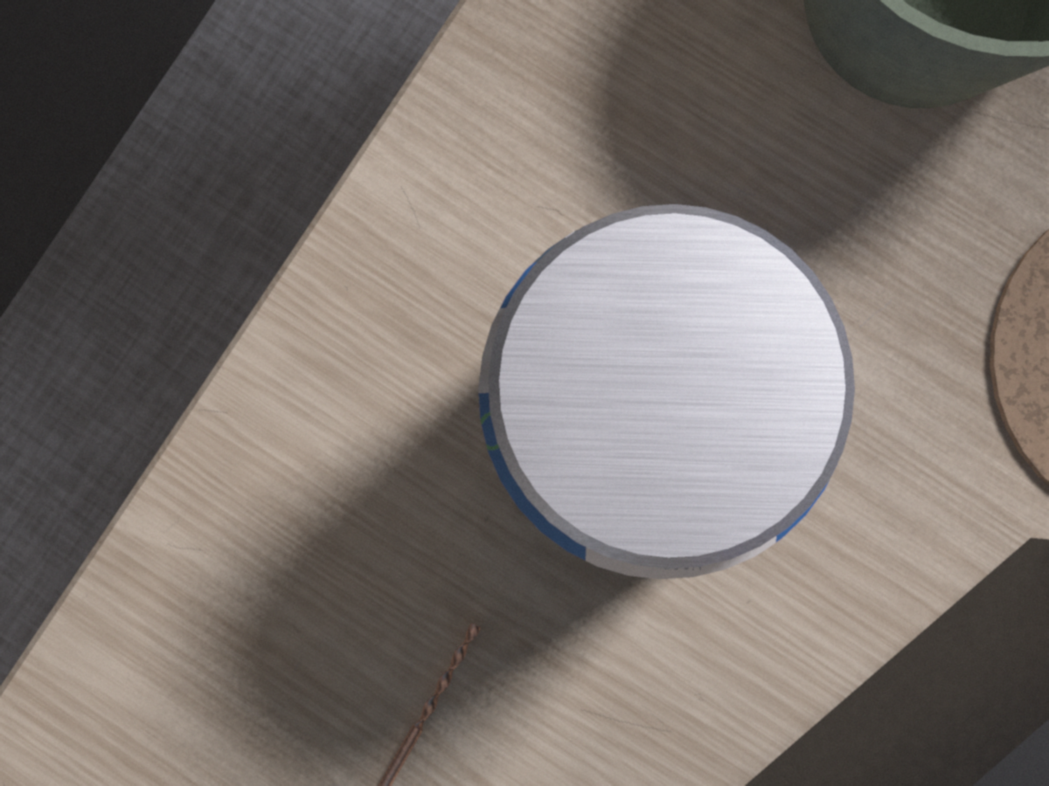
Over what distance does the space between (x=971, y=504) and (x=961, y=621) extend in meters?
0.035

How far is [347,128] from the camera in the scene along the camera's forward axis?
1199mm

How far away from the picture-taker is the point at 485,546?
15.49 inches

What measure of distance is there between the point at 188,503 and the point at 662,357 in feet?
0.591

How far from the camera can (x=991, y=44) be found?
1.005 feet

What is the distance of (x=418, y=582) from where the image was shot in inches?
15.48

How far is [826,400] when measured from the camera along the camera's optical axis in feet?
0.846

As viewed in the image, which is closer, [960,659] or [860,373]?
[960,659]

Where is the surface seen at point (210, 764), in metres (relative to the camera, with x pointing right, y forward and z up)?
(-0.081, 0.392, -0.096)

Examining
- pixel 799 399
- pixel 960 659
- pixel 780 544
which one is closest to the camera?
pixel 799 399

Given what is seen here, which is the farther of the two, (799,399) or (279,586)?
(279,586)

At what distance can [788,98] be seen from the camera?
0.399m

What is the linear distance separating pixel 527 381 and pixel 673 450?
2.8cm

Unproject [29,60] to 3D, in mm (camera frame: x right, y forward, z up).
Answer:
(-324, 993, 218)

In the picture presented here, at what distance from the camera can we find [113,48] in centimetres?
109.4

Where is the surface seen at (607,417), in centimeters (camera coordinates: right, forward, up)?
(1.4, 25.9, -0.4)

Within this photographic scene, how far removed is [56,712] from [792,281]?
0.237m

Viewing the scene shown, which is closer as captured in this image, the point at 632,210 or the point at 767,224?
the point at 632,210

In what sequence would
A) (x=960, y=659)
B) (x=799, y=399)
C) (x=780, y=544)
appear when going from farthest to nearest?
(x=780, y=544) > (x=960, y=659) > (x=799, y=399)

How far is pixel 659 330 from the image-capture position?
259 millimetres

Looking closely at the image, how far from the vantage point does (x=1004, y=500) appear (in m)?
0.391

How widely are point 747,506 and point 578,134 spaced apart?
0.556 ft

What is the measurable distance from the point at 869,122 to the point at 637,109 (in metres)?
0.061
